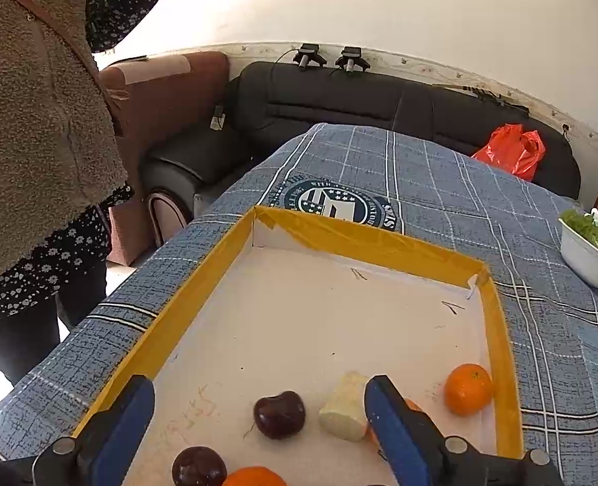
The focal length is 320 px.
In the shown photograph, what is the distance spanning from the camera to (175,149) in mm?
1241

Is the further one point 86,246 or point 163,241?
point 163,241

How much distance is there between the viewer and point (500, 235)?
15.17 inches

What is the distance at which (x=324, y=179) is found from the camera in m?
0.449

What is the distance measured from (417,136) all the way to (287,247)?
1.285 metres

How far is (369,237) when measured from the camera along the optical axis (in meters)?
0.286

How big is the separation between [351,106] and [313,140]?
950 mm

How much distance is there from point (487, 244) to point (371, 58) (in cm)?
148.1

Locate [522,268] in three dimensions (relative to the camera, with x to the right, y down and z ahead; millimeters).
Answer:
(282, 20, 331)

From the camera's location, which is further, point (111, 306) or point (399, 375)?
point (111, 306)

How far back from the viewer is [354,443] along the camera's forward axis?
16.0 cm

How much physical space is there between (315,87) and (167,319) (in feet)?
4.837

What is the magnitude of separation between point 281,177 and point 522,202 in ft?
1.493

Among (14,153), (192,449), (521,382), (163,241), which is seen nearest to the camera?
(192,449)

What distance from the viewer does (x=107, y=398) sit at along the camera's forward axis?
0.417ft

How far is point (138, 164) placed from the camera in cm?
120.1

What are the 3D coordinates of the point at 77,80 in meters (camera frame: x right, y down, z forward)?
(-0.264, -0.220, 0.296)

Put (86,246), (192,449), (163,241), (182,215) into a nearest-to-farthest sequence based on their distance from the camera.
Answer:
(192,449) < (86,246) < (182,215) < (163,241)

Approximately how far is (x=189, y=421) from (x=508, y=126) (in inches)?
52.53

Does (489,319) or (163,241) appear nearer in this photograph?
(489,319)

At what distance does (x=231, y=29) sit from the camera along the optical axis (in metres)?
1.568

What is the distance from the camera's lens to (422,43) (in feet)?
4.422

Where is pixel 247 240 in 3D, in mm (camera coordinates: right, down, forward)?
(-47, -3, 294)
